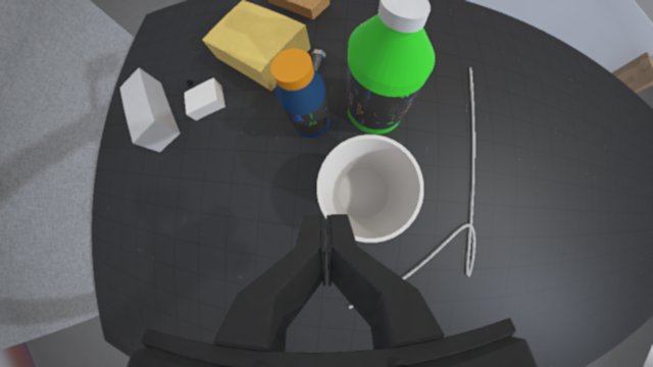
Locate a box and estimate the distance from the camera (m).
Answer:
(255,40), 0.243 m

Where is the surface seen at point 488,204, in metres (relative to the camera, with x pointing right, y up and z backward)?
(0.199, -0.026, -0.255)

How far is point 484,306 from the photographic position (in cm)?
24.2

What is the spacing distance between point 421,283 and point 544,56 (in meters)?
0.438

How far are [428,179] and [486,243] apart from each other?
4.43 inches

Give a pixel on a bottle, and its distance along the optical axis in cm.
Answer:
[301,92], 17.6 cm

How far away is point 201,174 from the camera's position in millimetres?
283

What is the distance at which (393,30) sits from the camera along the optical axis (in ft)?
0.408

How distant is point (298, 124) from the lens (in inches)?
9.25

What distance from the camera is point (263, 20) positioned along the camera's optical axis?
0.246 metres

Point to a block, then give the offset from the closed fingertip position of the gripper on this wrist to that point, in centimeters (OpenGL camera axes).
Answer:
(204, 99), offset (-15.2, 12.8, -15.8)

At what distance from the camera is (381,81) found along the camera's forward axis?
0.156 metres

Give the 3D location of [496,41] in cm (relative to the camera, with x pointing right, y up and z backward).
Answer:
(26.9, 22.5, -27.4)

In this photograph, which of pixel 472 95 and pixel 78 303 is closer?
pixel 472 95

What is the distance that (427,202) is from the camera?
261 millimetres

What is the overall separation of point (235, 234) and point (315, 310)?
0.130 meters

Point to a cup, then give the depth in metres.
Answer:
(371, 187), 0.263 metres

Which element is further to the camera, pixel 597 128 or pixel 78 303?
pixel 78 303

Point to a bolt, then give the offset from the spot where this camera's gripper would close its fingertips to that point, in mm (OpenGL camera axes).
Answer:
[317,58], offset (-10, 177, -165)

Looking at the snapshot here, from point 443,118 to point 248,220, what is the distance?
26.4 cm

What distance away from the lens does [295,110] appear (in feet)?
0.641
